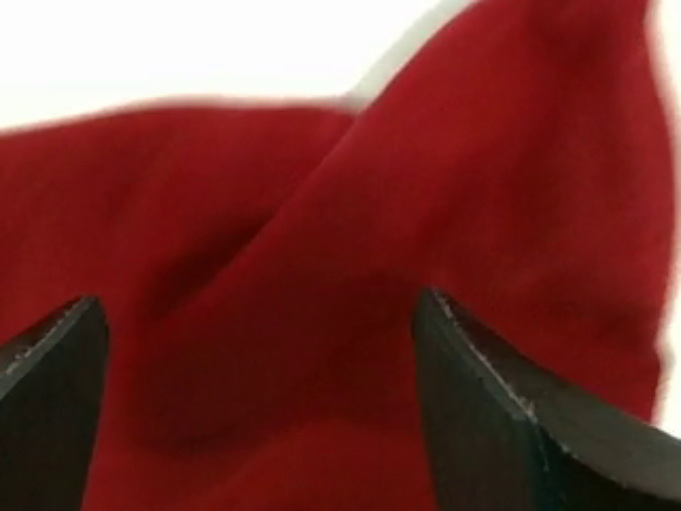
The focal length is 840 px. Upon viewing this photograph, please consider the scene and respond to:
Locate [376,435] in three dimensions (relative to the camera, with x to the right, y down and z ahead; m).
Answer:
(0.007, 0.036, 0.174)

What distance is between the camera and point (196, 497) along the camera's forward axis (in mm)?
179

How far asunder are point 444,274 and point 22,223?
8.5cm

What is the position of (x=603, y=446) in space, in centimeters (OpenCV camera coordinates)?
(2.5, 1.8, 8.3)

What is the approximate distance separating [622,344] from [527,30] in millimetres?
69

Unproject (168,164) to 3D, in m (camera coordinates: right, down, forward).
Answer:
(-0.034, -0.018, 0.164)

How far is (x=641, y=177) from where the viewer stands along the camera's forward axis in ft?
0.561

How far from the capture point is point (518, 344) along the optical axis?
0.572 ft

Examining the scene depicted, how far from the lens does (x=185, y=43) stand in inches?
6.15

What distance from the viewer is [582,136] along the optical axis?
0.550 feet

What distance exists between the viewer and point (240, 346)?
0.169 metres

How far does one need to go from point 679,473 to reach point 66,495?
84 millimetres

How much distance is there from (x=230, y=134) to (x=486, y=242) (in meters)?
0.055

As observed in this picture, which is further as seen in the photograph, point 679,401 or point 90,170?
point 679,401

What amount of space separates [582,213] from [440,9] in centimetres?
4.9

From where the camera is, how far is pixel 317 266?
163mm

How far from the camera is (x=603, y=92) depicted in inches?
6.54

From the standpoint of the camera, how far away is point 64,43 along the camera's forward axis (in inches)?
6.04

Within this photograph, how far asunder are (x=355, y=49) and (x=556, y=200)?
50 millimetres
